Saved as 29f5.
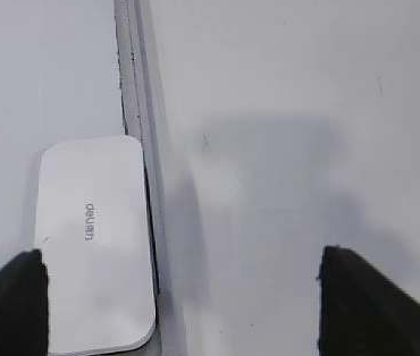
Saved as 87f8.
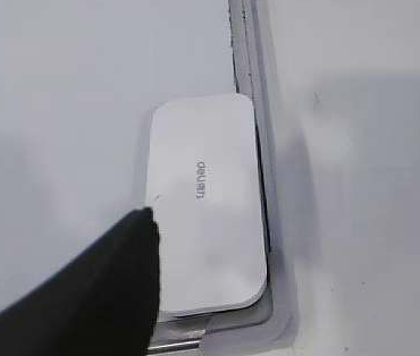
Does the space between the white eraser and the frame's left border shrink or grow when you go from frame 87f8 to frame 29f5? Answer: Shrink.
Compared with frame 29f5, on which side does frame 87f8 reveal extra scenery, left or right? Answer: Left.
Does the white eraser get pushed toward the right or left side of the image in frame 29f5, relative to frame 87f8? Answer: Left.
